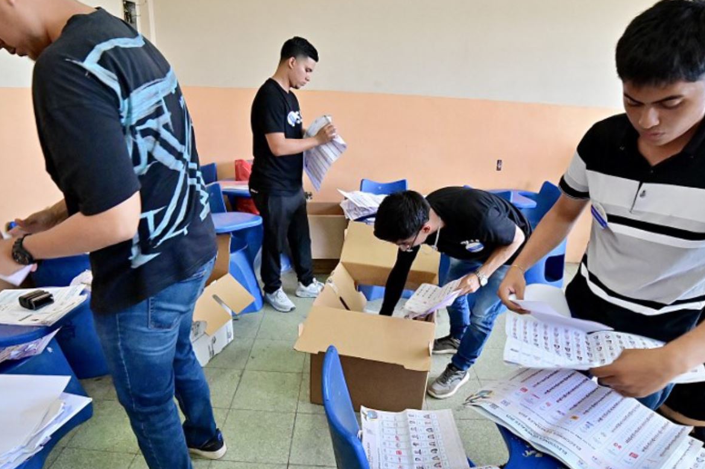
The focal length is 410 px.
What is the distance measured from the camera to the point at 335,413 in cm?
72

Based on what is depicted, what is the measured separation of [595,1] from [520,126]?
0.96 m

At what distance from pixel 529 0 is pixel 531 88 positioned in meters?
0.60

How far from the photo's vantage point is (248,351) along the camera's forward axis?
2164 millimetres

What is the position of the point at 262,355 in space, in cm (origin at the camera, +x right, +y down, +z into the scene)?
(-49, 65, 214)

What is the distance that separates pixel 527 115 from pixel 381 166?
1.20 meters

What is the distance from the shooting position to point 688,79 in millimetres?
731

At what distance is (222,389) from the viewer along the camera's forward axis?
1856mm

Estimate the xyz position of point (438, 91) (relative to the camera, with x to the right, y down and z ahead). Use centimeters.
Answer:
(65, -108, 326)

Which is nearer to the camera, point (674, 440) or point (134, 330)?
point (674, 440)

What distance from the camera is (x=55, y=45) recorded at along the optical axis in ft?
2.35

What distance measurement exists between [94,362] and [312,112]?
2.28 m

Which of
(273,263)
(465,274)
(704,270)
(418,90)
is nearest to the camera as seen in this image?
(704,270)

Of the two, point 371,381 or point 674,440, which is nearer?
point 674,440

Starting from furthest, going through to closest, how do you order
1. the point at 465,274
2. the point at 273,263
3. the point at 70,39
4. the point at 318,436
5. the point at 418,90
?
the point at 418,90
the point at 273,263
the point at 465,274
the point at 318,436
the point at 70,39

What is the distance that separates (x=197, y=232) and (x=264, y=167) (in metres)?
1.49

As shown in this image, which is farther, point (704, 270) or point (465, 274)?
point (465, 274)

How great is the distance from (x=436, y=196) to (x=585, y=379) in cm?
105

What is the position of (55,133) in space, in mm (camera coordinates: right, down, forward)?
(-512, -171, 700)

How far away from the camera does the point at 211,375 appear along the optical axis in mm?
1944

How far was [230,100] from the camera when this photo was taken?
10.5ft

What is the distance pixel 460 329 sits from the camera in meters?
2.26

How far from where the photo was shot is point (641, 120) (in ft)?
2.62
